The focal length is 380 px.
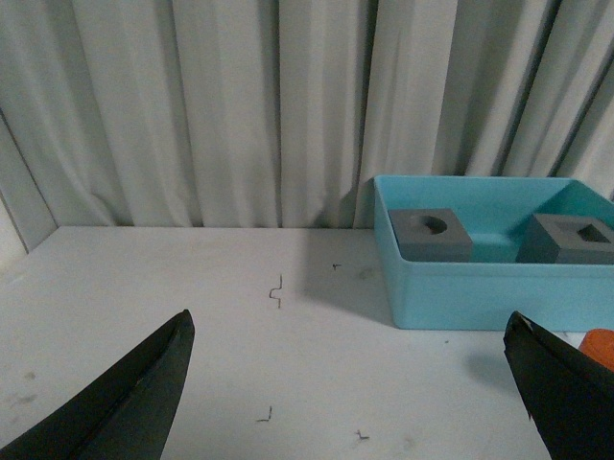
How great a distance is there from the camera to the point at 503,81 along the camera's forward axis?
0.526 meters

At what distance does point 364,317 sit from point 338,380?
0.100 metres

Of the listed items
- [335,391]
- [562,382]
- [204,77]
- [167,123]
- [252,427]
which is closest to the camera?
[562,382]

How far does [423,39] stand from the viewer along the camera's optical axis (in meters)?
0.486

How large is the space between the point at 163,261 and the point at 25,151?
0.878ft

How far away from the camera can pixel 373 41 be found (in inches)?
19.90

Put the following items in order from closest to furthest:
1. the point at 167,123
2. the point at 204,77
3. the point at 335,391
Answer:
the point at 335,391, the point at 204,77, the point at 167,123

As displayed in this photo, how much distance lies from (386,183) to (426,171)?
0.067 meters

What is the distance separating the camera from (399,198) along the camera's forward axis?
0.609m

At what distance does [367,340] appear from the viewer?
0.446 meters

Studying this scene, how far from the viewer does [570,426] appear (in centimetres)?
7.8

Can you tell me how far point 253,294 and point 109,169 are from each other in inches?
12.53

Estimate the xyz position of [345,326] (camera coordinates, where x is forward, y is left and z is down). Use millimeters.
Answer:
(467, -48, 111)

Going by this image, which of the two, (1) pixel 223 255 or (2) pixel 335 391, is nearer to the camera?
(2) pixel 335 391

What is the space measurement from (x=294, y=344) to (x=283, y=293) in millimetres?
90

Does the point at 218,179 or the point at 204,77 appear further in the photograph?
the point at 218,179

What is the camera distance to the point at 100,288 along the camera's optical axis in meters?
0.524

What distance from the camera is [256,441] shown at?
13.56 inches

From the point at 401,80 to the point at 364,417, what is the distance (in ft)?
1.358

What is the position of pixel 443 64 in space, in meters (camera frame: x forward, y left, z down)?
(0.509, -0.183, -0.229)

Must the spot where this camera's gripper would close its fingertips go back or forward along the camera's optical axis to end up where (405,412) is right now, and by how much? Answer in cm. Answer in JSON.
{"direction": "forward", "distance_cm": 26.7}

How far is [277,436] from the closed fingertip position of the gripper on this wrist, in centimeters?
29.8

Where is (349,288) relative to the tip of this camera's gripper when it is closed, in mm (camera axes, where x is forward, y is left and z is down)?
(422, -50, 51)

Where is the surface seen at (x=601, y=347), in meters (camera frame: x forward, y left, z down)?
(0.330, -0.256, 0.097)

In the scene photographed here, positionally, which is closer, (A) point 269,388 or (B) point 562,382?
(B) point 562,382

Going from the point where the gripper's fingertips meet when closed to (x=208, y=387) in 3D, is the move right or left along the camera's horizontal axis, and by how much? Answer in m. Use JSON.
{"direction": "left", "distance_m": 0.110}

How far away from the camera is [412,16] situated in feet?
1.532
